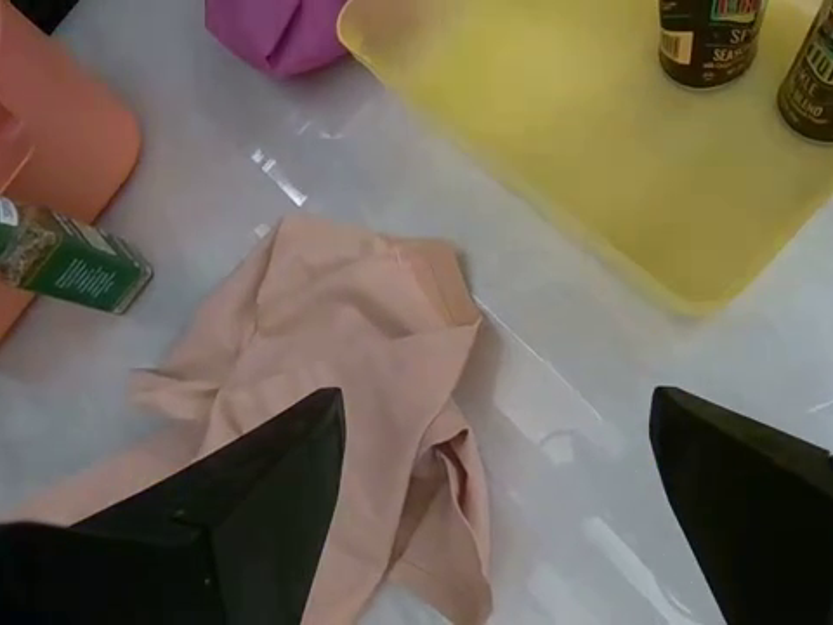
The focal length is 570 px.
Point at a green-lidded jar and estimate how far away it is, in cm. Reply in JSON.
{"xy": [52, 257], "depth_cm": 33.5}
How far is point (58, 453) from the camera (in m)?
0.390
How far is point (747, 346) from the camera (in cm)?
27.1
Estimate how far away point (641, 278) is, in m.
0.292
